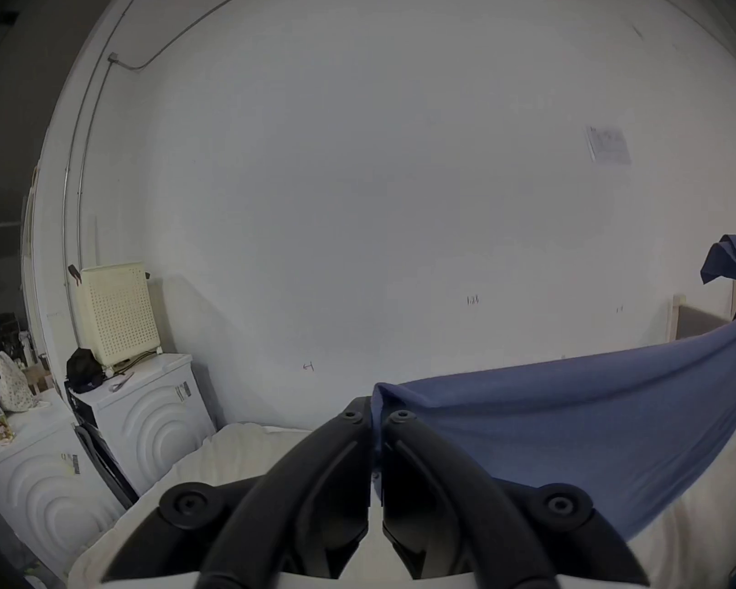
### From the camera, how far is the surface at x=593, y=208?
25.5 inches

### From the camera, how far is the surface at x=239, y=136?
36.0 inches

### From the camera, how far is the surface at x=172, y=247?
43.7 inches

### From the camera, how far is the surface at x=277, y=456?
30.9 inches

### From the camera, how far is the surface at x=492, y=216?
29.6 inches

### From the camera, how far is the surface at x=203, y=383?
47.5 inches

